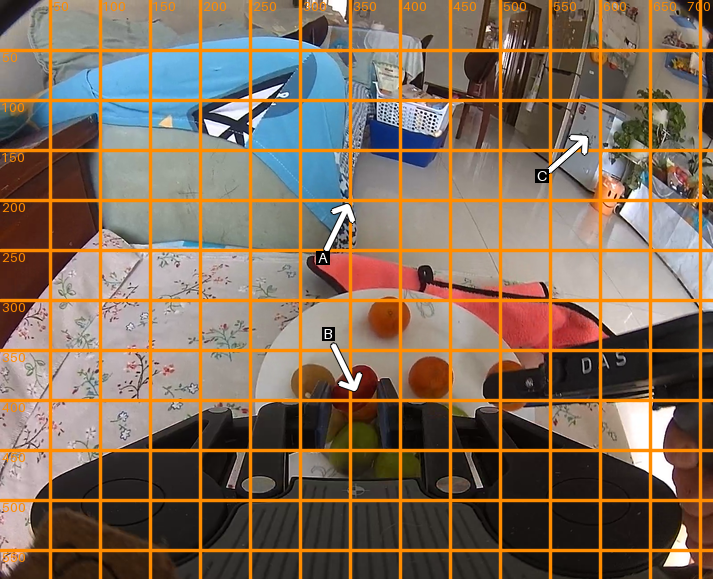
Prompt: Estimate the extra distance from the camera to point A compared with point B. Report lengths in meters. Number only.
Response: 0.31

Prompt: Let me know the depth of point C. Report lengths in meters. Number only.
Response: 1.92

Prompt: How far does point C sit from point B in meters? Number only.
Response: 2.89

